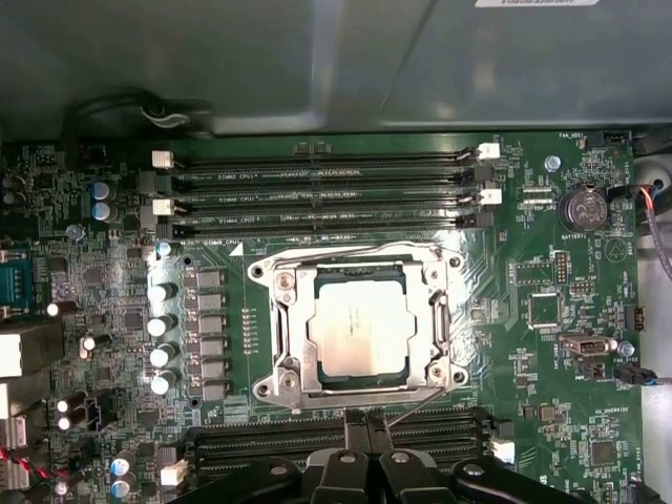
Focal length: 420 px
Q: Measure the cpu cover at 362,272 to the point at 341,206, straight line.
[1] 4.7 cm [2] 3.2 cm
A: 2
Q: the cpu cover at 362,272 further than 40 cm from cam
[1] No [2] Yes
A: 1
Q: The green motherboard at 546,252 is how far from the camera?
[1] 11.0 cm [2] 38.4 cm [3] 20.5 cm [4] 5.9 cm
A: 3
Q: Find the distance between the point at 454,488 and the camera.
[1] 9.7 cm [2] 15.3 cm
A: 1
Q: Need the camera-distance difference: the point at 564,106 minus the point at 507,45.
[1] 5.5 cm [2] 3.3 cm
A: 1
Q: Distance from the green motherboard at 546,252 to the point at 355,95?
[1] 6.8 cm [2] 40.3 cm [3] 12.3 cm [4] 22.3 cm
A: 3
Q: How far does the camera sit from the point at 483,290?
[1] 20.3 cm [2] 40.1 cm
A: 1
